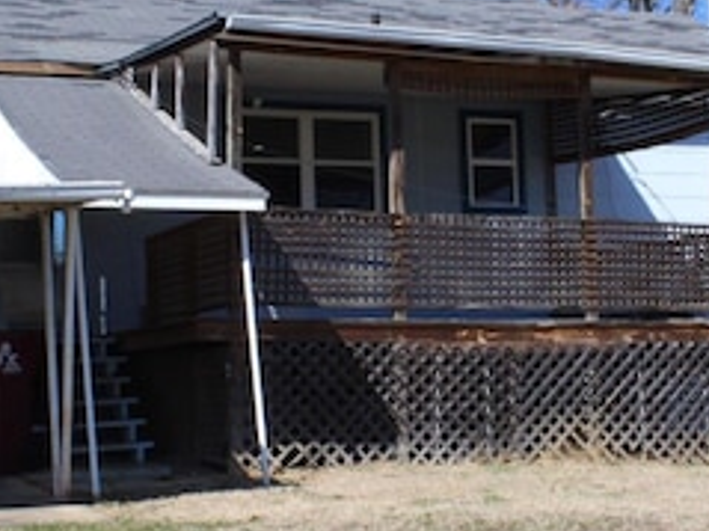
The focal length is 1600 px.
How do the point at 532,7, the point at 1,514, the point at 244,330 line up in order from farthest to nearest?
the point at 532,7 > the point at 244,330 > the point at 1,514

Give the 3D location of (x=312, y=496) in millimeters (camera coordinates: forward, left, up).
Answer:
(11797, 304, -1695)

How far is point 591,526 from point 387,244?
15.6 feet

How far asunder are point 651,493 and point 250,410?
3.40 metres

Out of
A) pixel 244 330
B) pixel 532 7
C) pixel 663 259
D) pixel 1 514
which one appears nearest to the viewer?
pixel 1 514

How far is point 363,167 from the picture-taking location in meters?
17.4

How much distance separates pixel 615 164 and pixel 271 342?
291 inches

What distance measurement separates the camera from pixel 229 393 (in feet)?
43.8

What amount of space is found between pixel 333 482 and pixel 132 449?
2.47m

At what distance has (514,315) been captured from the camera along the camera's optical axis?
15315 mm

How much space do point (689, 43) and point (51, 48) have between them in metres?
8.19

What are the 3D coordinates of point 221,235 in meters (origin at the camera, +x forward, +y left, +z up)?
(13.63, 1.14, 0.26)

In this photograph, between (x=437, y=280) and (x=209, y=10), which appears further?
(x=209, y=10)

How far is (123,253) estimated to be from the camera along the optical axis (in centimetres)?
1639

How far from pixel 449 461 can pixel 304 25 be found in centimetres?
406

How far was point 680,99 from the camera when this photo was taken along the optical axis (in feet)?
55.3

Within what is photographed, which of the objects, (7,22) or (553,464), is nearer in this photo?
(553,464)

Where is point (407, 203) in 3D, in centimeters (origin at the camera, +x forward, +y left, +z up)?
(1770, -59, 69)

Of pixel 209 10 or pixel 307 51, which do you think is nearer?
pixel 307 51

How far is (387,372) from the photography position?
46.6ft

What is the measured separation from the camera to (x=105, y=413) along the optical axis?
14898 millimetres

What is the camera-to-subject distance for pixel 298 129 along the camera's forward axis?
56.4 ft

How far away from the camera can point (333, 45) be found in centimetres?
1407
